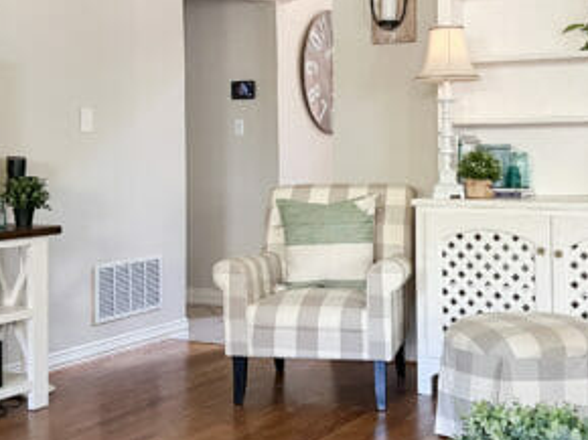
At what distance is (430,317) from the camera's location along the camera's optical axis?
4.04m

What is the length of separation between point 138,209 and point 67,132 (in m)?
0.65

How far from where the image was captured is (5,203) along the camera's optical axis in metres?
3.96

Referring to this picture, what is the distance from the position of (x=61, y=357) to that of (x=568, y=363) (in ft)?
8.33

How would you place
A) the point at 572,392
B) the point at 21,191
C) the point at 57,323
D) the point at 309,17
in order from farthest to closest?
1. the point at 309,17
2. the point at 57,323
3. the point at 21,191
4. the point at 572,392

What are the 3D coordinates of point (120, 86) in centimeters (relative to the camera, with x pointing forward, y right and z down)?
(498, -89, -69)

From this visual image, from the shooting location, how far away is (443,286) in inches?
158

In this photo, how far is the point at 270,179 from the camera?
6384 millimetres

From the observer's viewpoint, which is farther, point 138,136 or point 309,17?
point 309,17

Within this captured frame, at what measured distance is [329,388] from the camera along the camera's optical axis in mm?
4184

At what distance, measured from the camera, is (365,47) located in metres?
4.71

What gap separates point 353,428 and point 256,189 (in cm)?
310

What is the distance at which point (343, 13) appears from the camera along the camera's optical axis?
4757 mm

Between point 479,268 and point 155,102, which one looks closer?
point 479,268

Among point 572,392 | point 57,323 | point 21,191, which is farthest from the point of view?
point 57,323

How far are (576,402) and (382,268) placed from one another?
958 mm

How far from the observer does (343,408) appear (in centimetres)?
385

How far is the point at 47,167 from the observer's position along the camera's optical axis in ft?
14.9

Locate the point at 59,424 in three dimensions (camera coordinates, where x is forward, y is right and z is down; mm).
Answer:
(3720, -867, 757)

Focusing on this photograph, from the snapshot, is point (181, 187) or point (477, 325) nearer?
point (477, 325)

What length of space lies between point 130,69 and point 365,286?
6.17ft

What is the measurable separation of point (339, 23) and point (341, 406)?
76.3 inches

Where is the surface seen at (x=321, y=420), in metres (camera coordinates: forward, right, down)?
(3.67, 0.11, 0.75)
